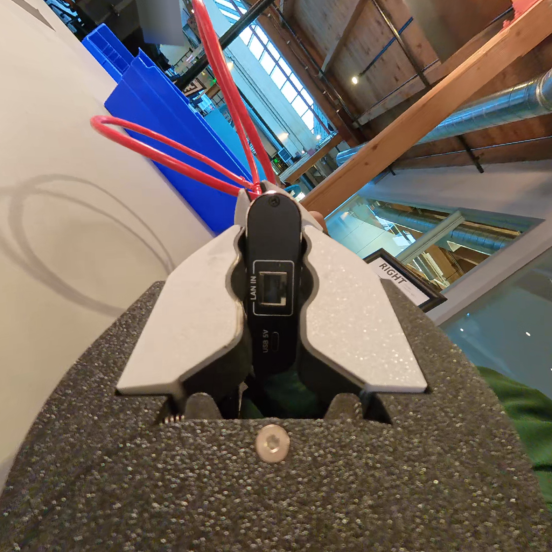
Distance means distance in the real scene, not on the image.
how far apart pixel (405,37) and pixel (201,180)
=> ~14.9 ft
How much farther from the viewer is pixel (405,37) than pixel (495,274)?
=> That's about 3.8 ft.
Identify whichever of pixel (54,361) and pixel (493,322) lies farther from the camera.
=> Probably pixel (493,322).
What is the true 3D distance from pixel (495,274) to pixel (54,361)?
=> My estimate is 8.5 ft.
